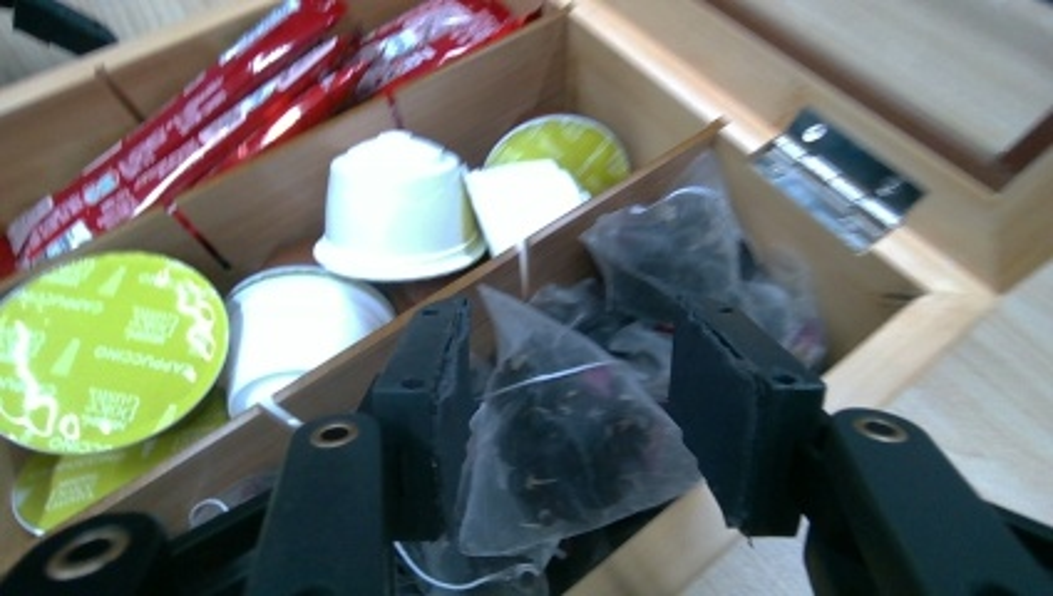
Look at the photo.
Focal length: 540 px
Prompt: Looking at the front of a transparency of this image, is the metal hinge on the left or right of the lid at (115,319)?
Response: right

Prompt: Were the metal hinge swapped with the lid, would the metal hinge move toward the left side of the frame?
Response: yes

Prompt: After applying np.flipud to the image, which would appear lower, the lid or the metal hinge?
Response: the metal hinge

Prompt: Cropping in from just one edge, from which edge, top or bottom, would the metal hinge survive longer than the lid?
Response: bottom

